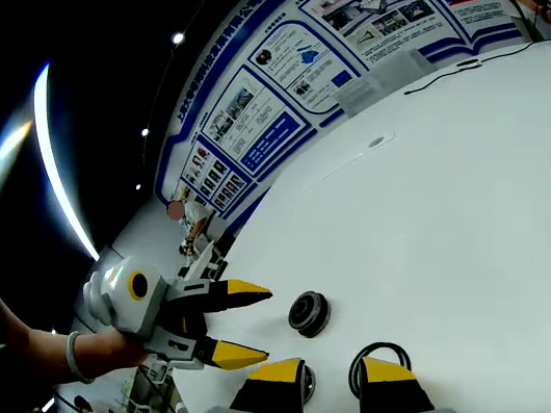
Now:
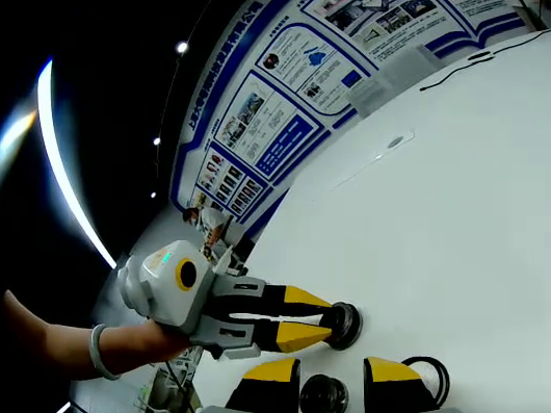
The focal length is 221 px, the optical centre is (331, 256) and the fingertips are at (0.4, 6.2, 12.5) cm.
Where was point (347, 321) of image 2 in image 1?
[315, 309]
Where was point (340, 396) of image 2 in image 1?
[308, 382]
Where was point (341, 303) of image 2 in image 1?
[311, 292]
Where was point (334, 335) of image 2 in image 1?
[302, 322]
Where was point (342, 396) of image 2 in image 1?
[309, 382]
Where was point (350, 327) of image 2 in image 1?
[318, 315]
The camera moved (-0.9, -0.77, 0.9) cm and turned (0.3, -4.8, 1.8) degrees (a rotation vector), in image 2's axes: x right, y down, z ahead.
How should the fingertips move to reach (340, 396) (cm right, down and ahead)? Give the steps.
In image 1: (308, 382)
Lens distortion: too large to triangulate
Depth by eye ≈ 14.7 cm
Right of the camera ≈ 0.7 cm
Down from the camera ≈ 10.9 cm
From the fingertips = (right, down, depth) - fingertips = (0.7, 10.9, 14.7) - (0.4, 6.2, 12.5) = (0.3, 4.7, 2.2) cm
Between the fingers? no
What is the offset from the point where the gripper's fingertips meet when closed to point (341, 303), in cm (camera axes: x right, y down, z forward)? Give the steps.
In image 1: (311, 292)
Lens distortion: small
With the camera's turn undone = (311, 292) rotated by (-0.3, 4.8, -1.8) degrees = (331, 293)
Shift in x = 331 - 341 = -10 px
Pixels from centre = 331 - 331 = 0 px
Depth = (focal length · move right - pixels from centre · move ahead) / shift = (221 · (-0.9) - 0 · 0.9) / (-10) = (-198.9 - 0) / (-10) = -198.9 / (-10) = 19.9 cm
Right of the camera = (x - centre x) · depth / focal length = (341 - 331) · 19.9 / 221 = 0.9 cm
Down from the camera = (y - centre y) · depth / focal length = (303 - 256) · 19.9 / 221 = 4.2 cm
From the fingertips = (right, down, depth) - fingertips = (0.9, 4.2, 19.9) - (0.4, 6.2, 12.5) = (0.5, -2.0, 7.4) cm
Between the fingers? no
